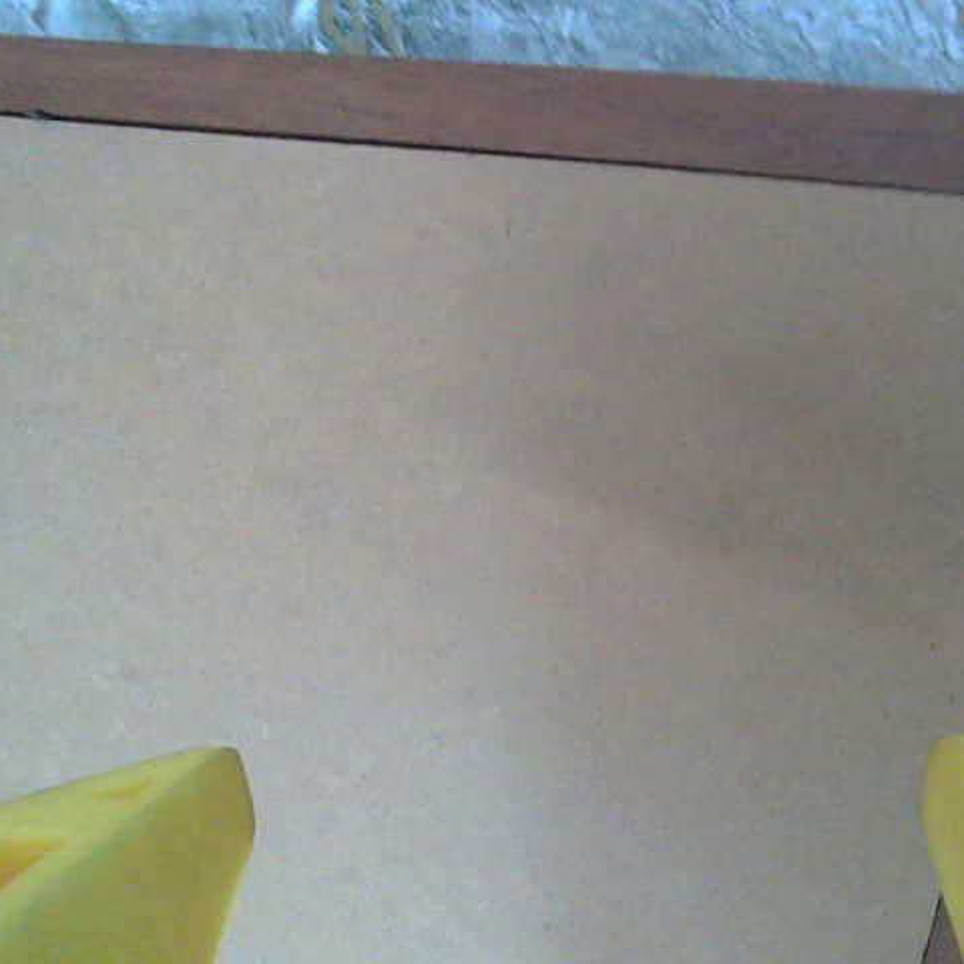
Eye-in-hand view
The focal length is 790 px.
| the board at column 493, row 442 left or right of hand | Left |
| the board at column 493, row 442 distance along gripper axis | 8.0 cm |
